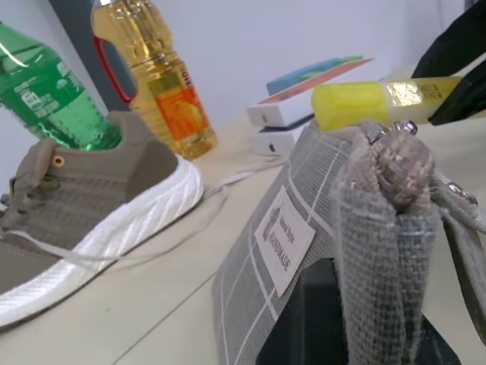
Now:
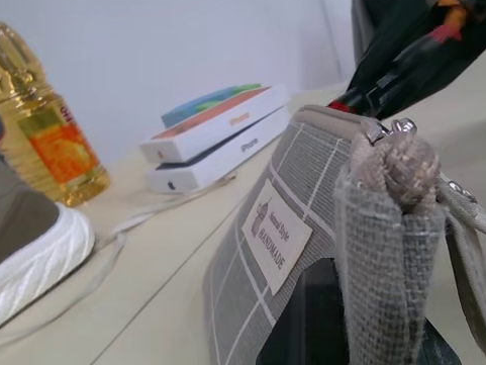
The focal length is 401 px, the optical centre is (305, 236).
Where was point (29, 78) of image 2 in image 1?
[158, 45]
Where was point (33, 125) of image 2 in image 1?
[160, 87]
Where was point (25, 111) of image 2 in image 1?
[154, 74]
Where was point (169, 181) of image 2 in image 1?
[270, 143]
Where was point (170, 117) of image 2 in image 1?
[274, 85]
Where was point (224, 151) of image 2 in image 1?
hidden
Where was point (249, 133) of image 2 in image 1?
hidden
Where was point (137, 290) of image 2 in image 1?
[238, 233]
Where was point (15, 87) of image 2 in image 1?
[149, 52]
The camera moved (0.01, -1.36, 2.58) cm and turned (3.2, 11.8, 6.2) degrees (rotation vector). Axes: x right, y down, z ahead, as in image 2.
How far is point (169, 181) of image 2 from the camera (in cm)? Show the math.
Match in image 1: (270, 143)
Lens distortion: small
Without the rotation = (270, 143) rotated by (-3.2, -11.8, -6.2) degrees = (176, 172)
Disparity in y = 172 - 181 = -9 px, too small to triangulate
Depth ≈ 43.7 cm
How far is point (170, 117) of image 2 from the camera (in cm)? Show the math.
Match in image 1: (274, 85)
Lens distortion: small
Without the rotation = (274, 85) rotated by (-3.2, -11.8, -6.2) degrees = (174, 113)
Disparity in x = 174 - 170 = 4 px, too small to triangulate
Depth ≈ 63.1 cm
